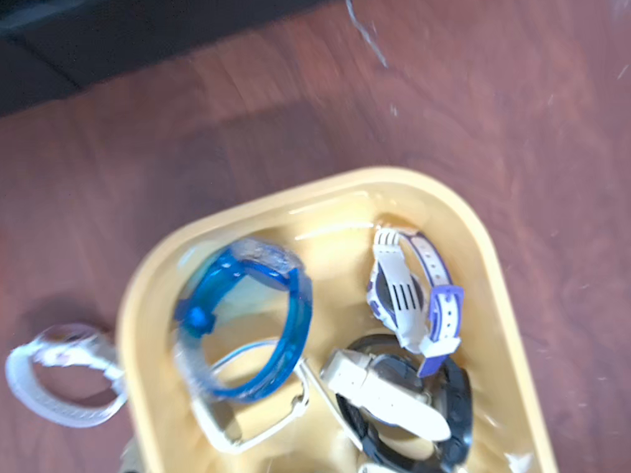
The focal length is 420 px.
From where this photo was taken, how far away is the purple-and-white watch at (420, 318)? Use millimetres. A rough figure will do. Leave out the unit.

210

Set the gripper width for the purple-and-white watch at (420, 318): how wide is it? Use millimetres. A rough figure will do. Leave out the unit.

44

The blue watch at (254, 258) is how far from the camera? Use millimetres. A rough figure will do. Leave out the unit.

220

